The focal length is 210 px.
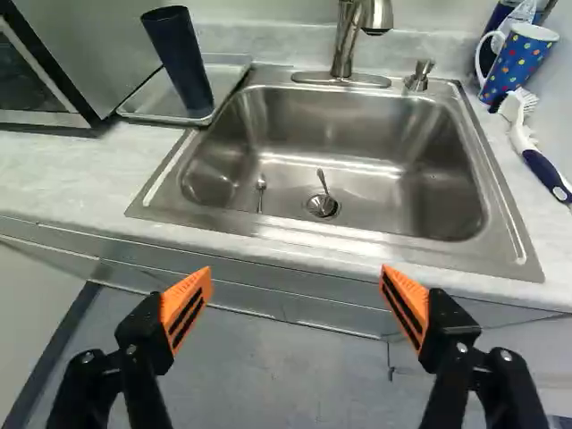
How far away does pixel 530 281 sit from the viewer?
0.278 meters

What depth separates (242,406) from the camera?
89.0 cm

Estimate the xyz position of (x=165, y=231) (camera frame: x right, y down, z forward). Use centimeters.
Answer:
(-20.2, 1.2, 33.5)

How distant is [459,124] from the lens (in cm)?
46.1

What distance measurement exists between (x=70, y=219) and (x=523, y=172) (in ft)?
2.631

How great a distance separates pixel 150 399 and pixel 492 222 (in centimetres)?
44.7

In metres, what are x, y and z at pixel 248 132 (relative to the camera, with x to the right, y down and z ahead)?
(-0.136, -0.268, 0.627)

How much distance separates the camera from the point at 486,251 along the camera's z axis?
0.992 feet

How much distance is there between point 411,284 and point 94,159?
1.923 ft

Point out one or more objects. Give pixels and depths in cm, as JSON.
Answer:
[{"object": "sink", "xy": [295, 230], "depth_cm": 32.8}, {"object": "metal tray", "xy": [150, 100], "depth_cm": 52.9}]

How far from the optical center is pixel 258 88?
57.2cm

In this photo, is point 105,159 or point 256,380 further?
point 256,380

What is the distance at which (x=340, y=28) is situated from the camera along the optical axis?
1.502ft

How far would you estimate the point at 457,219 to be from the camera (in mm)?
397

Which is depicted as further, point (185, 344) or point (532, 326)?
point (185, 344)

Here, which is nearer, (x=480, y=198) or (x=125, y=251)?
(x=480, y=198)

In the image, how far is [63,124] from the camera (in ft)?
1.411

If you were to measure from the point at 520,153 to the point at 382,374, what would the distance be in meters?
0.984
